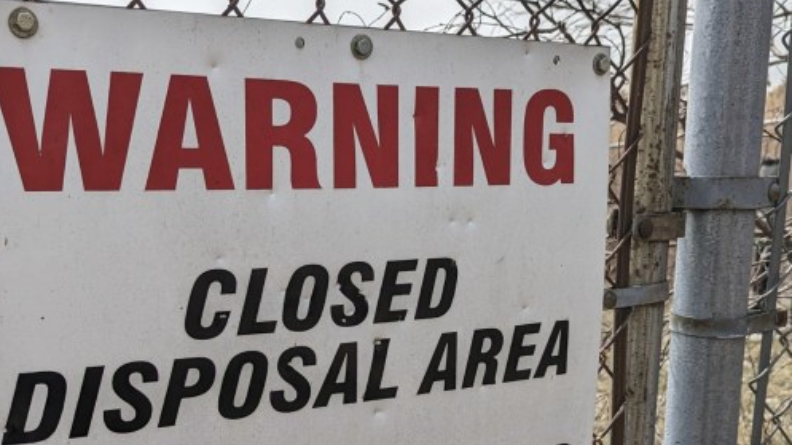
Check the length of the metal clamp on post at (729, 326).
Roughly 95 millimetres at its longest.
